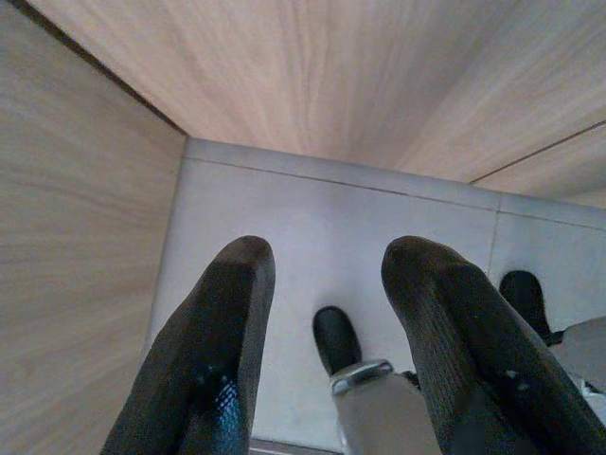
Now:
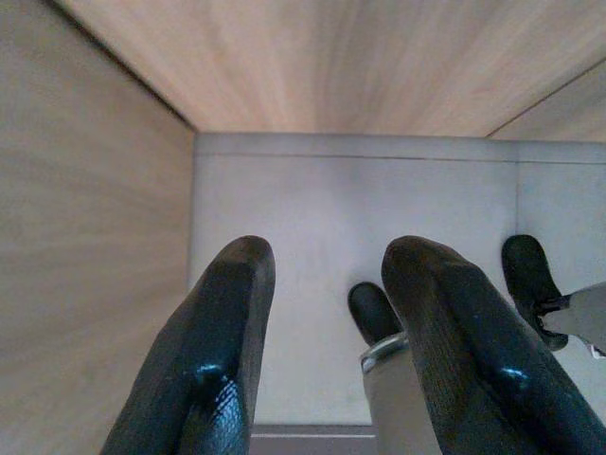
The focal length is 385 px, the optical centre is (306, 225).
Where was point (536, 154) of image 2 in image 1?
[518, 205]
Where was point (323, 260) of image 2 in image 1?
[293, 279]
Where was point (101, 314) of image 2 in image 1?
[53, 309]
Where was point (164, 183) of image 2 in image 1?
[143, 185]
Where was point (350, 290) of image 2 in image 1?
[316, 313]
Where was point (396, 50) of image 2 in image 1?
[368, 98]
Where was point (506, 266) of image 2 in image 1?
hidden
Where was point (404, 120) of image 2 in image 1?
[387, 157]
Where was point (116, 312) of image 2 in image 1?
[71, 308]
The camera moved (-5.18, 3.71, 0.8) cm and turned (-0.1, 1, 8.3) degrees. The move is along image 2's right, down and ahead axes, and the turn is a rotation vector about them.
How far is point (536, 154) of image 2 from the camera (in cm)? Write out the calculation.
Same point in image 1: (518, 205)
Lens distortion: small
Corrected for the turn = (518, 205) rotated by (0.1, -1, -8.3) degrees = (504, 175)
Disparity in x = 504 - 536 = -32 px
Pixels from centre = 504 - 306 = 198 px
Depth = (focal length × move right - pixels from centre × move ahead) / disparity = (385 × (-5.18) - 198 × 0.8) / (-32) = (-1994.3 - 158.4) / (-32) = -2152.7 / (-32) = 67.3 cm
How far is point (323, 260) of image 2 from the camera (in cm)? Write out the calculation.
Same point in image 1: (293, 279)
Lens distortion: small
Corrected for the turn = (293, 279) rotated by (0.1, -1, -8.3) degrees = (294, 280)
Disparity in x = 294 - 323 = -29 px
Pixels from centre = 294 - 306 = -12 px
Depth = (focal length × move right - pixels from centre × move ahead) / disparity = (385 × (-5.18) - (-12) × 0.8) / (-29) = (-1994.3 - (-9.6)) / (-29) = -1984.7 / (-29) = 68.4 cm
